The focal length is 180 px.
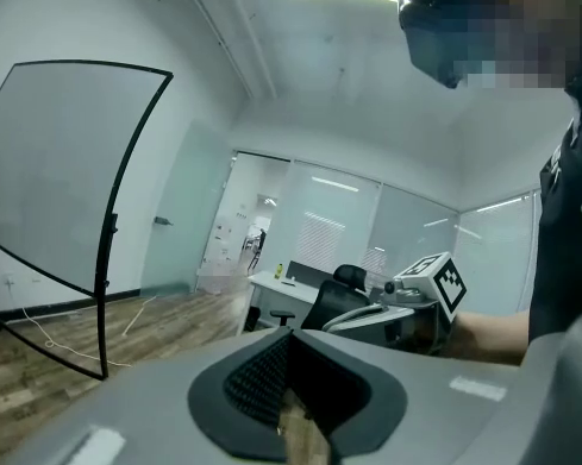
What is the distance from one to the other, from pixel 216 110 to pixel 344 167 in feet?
6.629

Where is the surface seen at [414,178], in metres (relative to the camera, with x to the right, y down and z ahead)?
(1.739, -0.779, 2.212)

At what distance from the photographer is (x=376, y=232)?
224.4cm

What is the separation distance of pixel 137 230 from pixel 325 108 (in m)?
3.099

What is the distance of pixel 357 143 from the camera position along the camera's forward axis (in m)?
2.390

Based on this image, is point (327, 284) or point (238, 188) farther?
point (238, 188)

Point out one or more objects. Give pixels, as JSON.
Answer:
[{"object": "whiteboard", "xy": [51, 178]}, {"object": "wooden floor", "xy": [16, 352]}]

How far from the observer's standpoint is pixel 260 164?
2725 mm

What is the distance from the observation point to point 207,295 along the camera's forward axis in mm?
2749

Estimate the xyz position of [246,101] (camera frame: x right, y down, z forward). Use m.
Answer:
(-0.760, -2.308, 2.747)

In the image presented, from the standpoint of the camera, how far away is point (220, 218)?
2.818m

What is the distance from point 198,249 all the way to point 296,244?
5.115 feet

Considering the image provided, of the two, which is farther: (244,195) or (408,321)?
(244,195)

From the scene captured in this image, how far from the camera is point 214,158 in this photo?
2453 millimetres

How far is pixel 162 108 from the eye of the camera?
5.110 ft

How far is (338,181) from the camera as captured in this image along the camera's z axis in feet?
7.861

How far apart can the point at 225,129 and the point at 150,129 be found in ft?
4.008

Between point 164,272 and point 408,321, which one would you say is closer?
point 408,321
